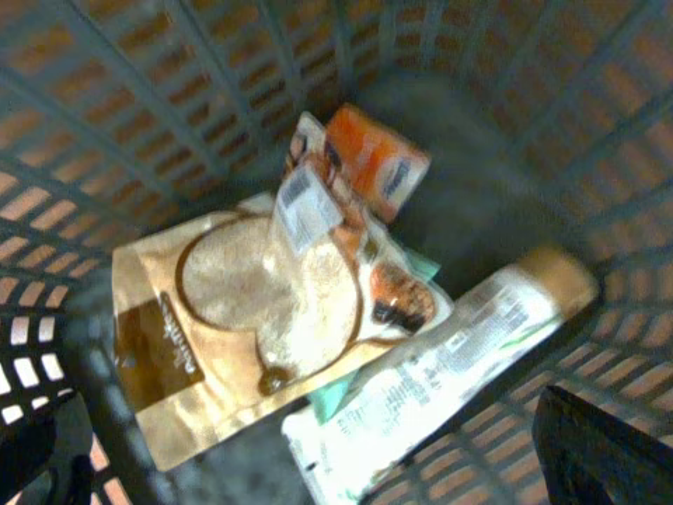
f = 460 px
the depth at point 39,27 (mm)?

163

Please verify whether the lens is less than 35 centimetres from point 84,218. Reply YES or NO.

YES

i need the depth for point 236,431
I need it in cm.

31.1

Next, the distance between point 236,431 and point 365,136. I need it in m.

0.223

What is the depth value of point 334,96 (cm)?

31.7

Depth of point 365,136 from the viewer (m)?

0.319

